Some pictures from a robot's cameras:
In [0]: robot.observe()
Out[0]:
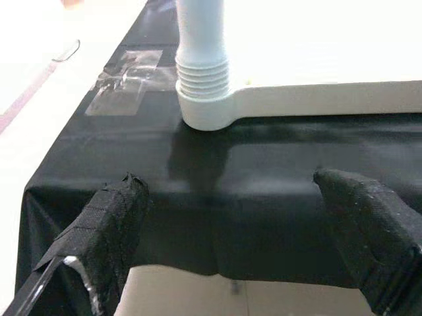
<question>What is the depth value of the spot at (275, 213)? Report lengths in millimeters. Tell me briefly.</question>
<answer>The depth is 175 mm.</answer>
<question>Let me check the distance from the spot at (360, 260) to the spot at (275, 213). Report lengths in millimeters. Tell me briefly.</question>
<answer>The distance is about 98 mm.</answer>
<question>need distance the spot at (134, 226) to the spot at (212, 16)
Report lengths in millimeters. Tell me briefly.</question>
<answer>Around 141 mm, point to point.</answer>
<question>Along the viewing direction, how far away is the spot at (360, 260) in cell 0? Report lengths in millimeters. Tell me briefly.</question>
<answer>Around 77 mm.</answer>
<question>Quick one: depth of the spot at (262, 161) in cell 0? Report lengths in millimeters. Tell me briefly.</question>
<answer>Looks like 196 mm.</answer>
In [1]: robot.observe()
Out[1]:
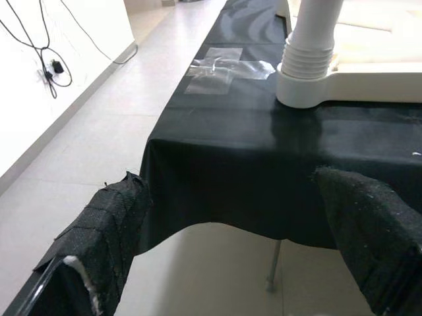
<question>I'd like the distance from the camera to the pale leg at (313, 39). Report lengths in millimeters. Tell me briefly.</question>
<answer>Estimated at 229 mm.</answer>
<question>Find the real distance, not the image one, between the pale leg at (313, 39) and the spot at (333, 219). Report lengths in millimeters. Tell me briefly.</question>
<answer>Somewhere around 190 mm.</answer>
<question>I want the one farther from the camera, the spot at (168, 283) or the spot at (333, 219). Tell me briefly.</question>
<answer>I think the spot at (168, 283).</answer>
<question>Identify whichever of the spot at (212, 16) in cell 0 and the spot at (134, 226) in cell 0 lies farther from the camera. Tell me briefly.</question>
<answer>The spot at (212, 16) in cell 0 sits farther back.</answer>
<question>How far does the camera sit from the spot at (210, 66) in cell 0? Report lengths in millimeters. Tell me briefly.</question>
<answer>I'd say 189 mm.</answer>
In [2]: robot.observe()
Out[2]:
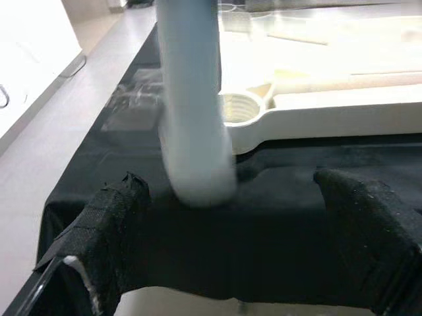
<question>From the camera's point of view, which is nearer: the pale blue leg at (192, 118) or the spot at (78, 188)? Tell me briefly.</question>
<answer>That would be the pale blue leg at (192, 118).</answer>
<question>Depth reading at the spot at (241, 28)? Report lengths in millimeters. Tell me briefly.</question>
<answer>393 mm from the camera.</answer>
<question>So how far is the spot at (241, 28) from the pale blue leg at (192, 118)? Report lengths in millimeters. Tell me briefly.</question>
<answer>Looks like 302 mm.</answer>
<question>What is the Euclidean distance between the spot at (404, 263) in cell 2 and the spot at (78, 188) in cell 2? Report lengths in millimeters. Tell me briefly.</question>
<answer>Around 198 mm, point to point.</answer>
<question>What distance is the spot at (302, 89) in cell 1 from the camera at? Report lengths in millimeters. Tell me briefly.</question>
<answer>Depth: 252 mm.</answer>
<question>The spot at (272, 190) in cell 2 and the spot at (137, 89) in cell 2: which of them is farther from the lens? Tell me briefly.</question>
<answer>That would be the spot at (137, 89) in cell 2.</answer>
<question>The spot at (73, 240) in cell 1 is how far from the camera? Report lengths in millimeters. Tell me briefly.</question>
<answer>It's 62 mm away.</answer>
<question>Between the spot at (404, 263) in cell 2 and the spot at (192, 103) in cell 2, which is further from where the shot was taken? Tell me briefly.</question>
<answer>The more distant is the spot at (192, 103) in cell 2.</answer>
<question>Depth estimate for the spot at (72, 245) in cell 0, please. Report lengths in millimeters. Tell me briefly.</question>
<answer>Roughly 62 mm from the viewpoint.</answer>
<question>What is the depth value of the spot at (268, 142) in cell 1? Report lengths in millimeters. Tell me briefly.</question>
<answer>226 mm or so.</answer>
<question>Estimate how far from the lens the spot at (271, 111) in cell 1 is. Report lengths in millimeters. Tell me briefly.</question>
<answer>Its depth is about 254 mm.</answer>
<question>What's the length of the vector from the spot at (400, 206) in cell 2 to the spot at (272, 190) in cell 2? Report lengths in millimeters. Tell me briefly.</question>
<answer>Approximately 114 mm.</answer>
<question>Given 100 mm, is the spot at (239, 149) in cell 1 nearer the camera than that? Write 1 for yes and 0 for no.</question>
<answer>0</answer>
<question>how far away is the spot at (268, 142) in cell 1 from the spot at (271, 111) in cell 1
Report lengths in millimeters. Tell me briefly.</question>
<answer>My estimate is 43 mm.</answer>
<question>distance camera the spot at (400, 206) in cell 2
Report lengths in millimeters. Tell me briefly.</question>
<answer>The camera is 69 mm from the spot at (400, 206) in cell 2.</answer>
